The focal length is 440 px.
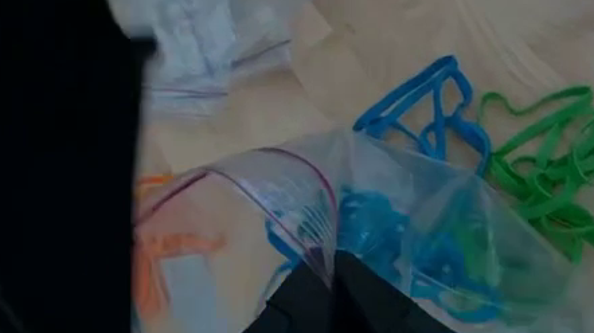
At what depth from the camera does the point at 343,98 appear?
324mm

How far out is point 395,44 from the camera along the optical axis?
320 millimetres

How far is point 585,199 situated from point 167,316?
289 mm

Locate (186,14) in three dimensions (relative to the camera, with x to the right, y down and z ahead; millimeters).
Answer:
(-99, -136, 395)

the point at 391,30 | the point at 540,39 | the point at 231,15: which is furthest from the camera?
the point at 231,15

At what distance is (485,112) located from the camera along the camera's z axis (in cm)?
28.3

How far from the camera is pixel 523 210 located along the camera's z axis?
0.24 meters

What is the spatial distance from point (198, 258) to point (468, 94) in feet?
0.74

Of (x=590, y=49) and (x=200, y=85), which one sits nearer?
(x=590, y=49)

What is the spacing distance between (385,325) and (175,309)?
11.60 inches

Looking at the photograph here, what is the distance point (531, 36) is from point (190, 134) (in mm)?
258

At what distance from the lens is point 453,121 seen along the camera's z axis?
286 mm

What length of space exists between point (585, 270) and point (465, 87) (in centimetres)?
12.9

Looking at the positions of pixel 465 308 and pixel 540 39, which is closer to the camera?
pixel 465 308

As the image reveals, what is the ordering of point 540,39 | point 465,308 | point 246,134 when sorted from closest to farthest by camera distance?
point 465,308 < point 540,39 < point 246,134

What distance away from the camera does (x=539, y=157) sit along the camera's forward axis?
0.26 metres

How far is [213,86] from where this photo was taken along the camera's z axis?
36.7 centimetres

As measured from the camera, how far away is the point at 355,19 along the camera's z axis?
338 millimetres

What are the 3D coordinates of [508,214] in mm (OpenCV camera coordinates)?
(121, 28, 252)

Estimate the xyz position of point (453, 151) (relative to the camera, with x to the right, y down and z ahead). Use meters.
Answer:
(0.100, -0.010, 0.283)

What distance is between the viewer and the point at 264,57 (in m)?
0.36

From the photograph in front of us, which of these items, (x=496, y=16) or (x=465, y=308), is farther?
(x=496, y=16)

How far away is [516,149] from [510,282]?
81 millimetres
